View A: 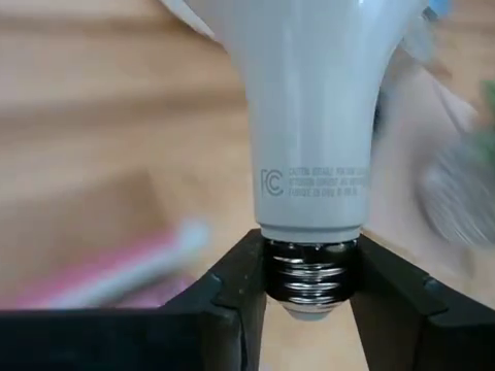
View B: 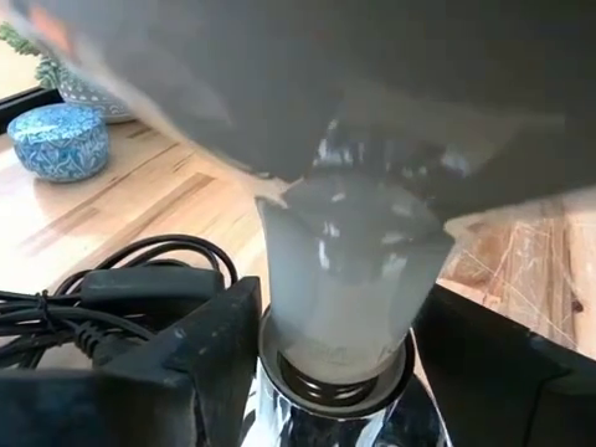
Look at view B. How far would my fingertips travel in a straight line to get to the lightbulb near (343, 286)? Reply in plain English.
Distance from the claw tips to the lightbulb near (343, 286) is estimated at 4.2 cm.

